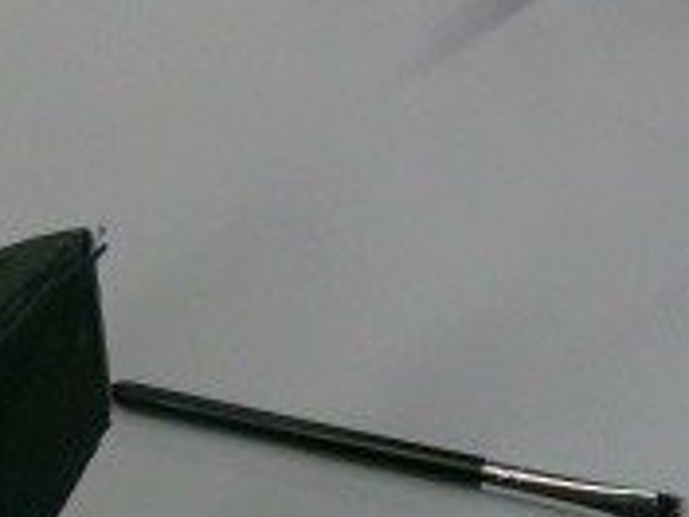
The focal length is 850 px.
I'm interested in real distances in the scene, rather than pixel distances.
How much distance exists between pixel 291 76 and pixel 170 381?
0.121m

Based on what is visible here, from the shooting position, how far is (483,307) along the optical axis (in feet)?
0.777

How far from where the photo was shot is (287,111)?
29.1 cm

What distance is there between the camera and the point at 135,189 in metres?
0.279

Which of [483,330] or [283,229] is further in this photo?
[283,229]

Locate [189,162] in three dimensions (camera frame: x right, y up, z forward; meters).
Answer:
(-0.051, 0.032, 0.283)

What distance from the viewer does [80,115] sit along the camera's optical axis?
0.303m

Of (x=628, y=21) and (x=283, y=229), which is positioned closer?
(x=283, y=229)

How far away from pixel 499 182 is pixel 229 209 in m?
0.085

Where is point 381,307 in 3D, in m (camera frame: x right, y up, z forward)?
(0.011, -0.014, 0.242)

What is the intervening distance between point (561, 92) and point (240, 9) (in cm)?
12.8

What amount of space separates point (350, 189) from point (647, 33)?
123mm

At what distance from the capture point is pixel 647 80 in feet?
0.917

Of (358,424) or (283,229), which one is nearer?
(358,424)

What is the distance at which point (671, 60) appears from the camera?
283mm

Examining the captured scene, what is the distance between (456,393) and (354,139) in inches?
3.83

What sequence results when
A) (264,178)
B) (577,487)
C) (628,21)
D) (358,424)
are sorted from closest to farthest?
(577,487)
(358,424)
(264,178)
(628,21)

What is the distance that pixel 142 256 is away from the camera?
0.263 m

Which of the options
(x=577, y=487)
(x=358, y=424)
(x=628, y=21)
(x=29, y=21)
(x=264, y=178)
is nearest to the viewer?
(x=577, y=487)

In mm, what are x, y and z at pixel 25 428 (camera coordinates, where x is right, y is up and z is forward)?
(-29, -16, 81)

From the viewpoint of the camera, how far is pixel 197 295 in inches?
9.90

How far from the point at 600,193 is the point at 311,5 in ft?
0.451

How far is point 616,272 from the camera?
0.780 feet
